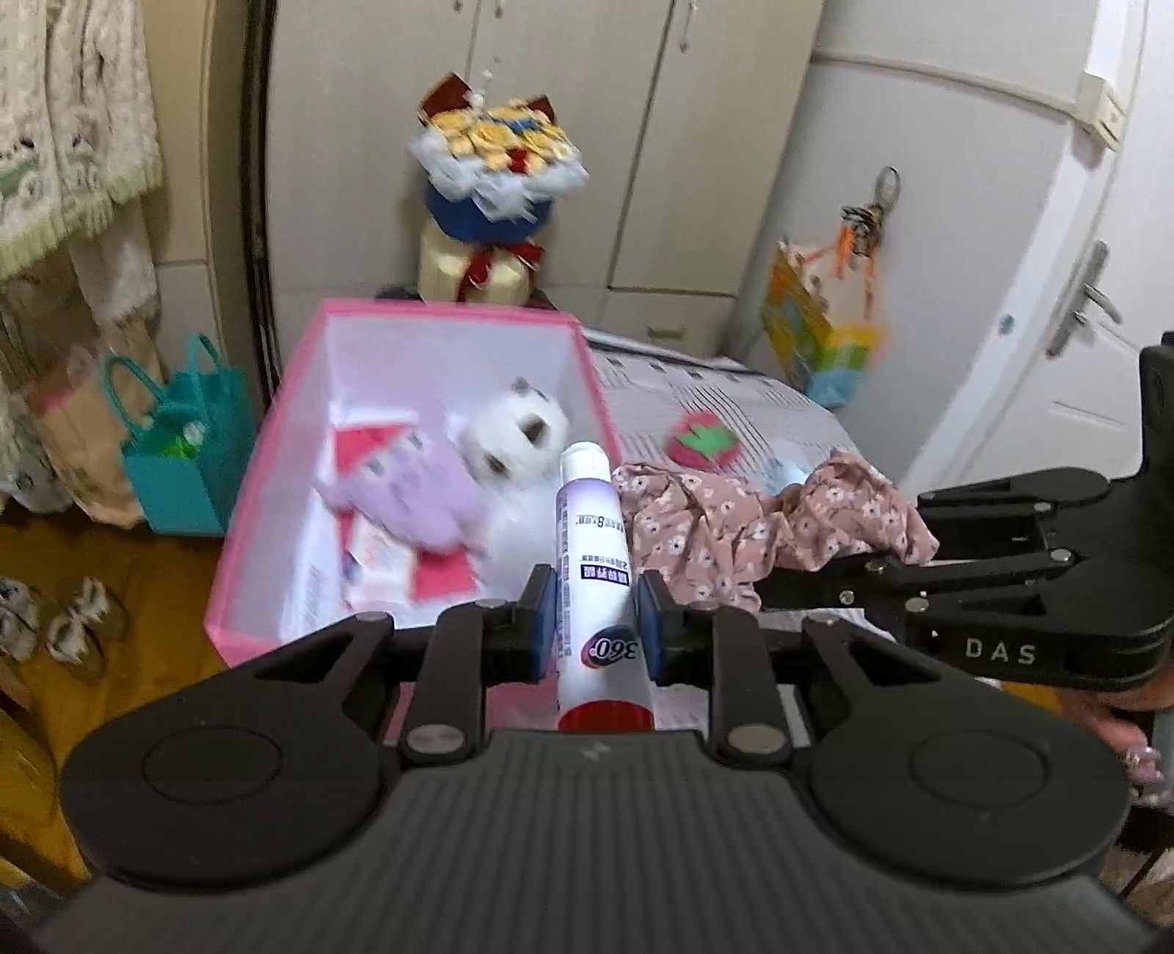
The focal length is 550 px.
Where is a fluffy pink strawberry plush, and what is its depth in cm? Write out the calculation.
Position in the image: (703, 442)
Endpoints: (679, 424), (726, 467)
Size in pixels = √((726 - 679)² + (467 - 424)²) = 64 px
Physical size ≈ 5.8 cm
Distance = focal length × physical size / size in pixels = 550 × 5.8 / 64 = 49.8 cm
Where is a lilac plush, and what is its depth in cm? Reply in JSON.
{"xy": [417, 488], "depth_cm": 32.3}
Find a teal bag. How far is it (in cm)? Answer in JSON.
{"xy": [185, 481], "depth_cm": 75.4}
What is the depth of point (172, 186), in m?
0.774
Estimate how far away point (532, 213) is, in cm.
77.4
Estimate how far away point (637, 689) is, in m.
0.131
